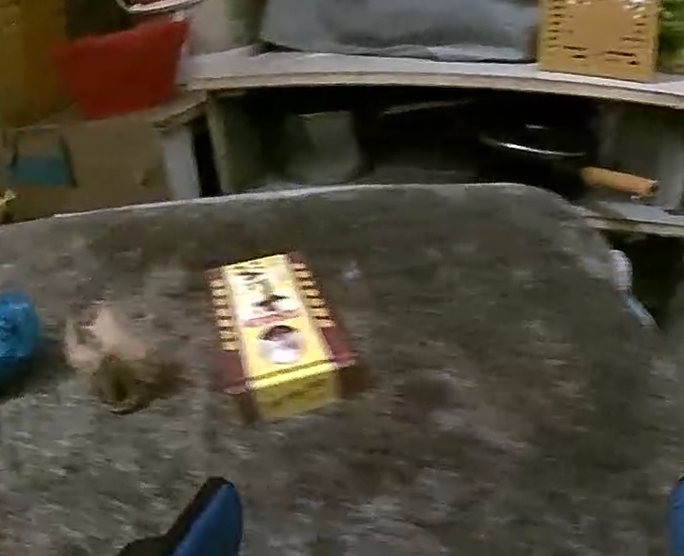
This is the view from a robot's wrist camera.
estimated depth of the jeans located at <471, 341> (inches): can't see any jeans
the yellow box located at <281, 338> distance from viewpoint (inches): 11.1
